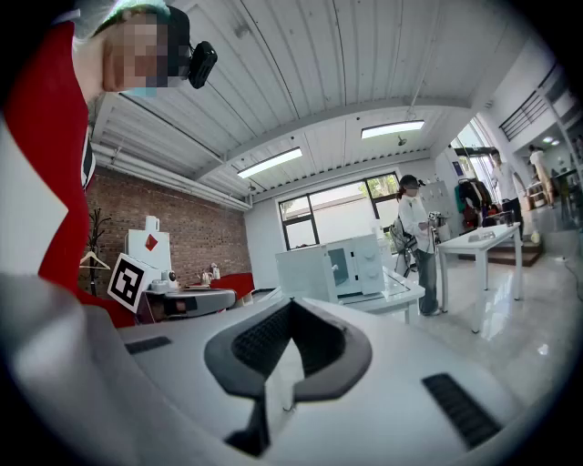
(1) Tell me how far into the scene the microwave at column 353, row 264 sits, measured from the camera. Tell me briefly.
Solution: Roughly 1.8 feet.
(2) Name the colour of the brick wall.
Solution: Brown
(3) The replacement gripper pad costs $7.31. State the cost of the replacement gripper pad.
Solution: The replacement gripper pad costs $7.31.
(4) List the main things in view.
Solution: A black gripper, white tables, a white box-shaped appliance, several people, a brick wall, windows, ceiling lights and hanging clothes.
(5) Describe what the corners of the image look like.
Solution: Dark and vignetted
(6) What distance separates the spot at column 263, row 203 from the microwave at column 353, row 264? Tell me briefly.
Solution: Roughly 12.3 feet.
